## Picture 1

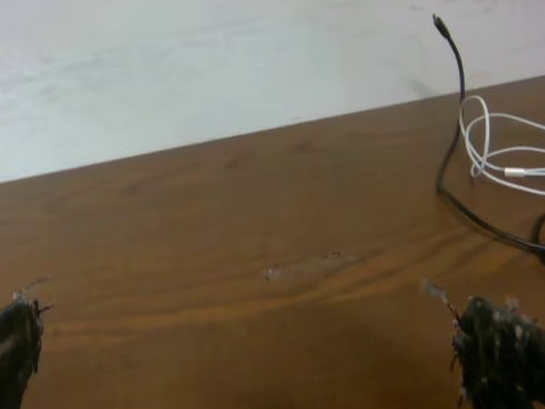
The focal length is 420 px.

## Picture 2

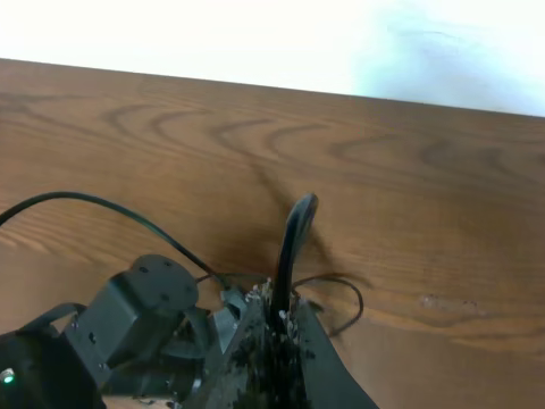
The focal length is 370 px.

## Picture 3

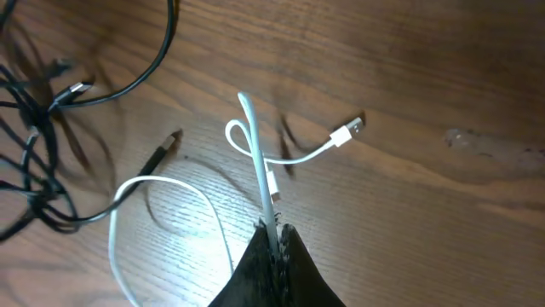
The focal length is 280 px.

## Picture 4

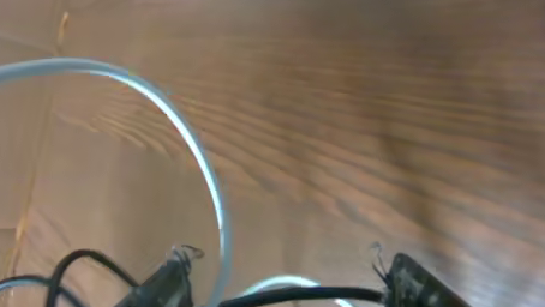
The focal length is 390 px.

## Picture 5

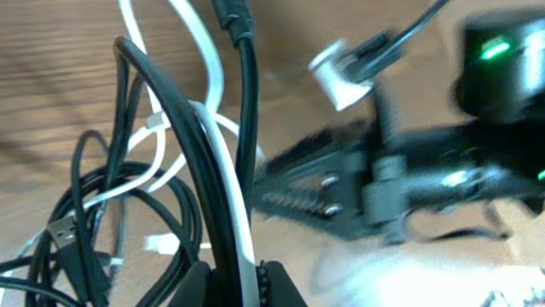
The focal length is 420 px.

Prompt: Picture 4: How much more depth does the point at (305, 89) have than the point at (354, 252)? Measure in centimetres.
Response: 5 cm

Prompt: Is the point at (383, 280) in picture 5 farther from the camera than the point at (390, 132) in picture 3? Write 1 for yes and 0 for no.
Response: 1

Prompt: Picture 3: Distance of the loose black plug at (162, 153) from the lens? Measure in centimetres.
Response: 24 cm

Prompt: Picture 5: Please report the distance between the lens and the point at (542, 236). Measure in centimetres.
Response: 87 cm

